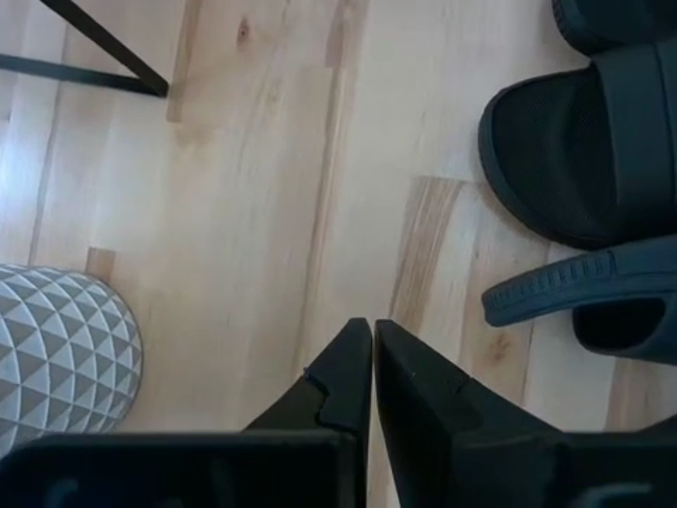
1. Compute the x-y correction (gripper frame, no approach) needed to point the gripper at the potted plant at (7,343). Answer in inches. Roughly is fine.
6 inches to the left, then 2 inches down
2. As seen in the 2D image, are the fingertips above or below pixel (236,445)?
above
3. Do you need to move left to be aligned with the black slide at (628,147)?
no
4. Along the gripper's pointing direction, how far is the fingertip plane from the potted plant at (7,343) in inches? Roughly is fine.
3 inches
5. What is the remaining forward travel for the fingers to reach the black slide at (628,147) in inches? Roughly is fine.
5 inches
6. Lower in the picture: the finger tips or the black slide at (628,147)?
the finger tips
